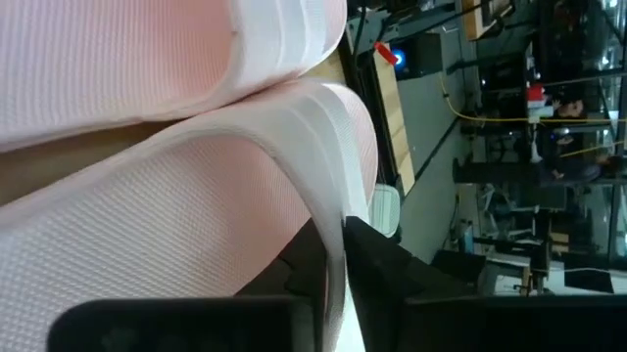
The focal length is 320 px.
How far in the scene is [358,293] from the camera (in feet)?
0.286

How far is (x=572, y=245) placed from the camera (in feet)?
11.503

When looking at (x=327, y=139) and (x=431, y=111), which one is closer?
(x=327, y=139)

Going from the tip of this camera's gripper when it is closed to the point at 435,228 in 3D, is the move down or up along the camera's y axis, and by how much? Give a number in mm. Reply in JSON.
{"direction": "down", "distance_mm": 570}

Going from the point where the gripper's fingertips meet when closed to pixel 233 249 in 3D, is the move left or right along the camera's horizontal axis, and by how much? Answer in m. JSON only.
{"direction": "left", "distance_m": 0.043}

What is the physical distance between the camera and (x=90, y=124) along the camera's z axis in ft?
0.311

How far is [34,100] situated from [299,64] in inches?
3.44

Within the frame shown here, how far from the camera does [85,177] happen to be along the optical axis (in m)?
0.094

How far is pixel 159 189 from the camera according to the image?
109mm

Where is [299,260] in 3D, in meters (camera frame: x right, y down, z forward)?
(-0.003, 0.020, 0.073)

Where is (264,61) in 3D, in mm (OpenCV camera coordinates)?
(-15, -37, 104)

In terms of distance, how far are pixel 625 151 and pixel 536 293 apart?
1841mm

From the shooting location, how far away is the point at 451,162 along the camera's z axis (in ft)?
12.575

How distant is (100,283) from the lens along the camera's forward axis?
0.098 metres

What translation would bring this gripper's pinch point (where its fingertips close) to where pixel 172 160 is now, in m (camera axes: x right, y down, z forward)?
(-0.058, -0.023, 0.001)

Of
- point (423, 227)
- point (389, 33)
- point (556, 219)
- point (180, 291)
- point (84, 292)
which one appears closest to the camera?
point (84, 292)

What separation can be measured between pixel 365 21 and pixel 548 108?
3992 mm

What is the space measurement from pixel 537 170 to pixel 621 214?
3.039 feet

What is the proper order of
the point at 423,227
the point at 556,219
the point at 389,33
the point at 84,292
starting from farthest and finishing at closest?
the point at 556,219 > the point at 423,227 > the point at 389,33 > the point at 84,292

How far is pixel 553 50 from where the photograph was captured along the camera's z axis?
11.235 feet

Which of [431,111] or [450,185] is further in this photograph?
[450,185]

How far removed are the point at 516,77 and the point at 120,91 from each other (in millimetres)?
4397

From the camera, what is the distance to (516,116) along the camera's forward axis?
3.711m

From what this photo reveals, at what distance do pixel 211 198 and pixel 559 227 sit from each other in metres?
4.595

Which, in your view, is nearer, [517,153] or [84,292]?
[84,292]

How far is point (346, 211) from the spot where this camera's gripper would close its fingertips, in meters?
0.007

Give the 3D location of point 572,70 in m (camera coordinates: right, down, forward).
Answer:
(2.804, -1.104, 3.387)
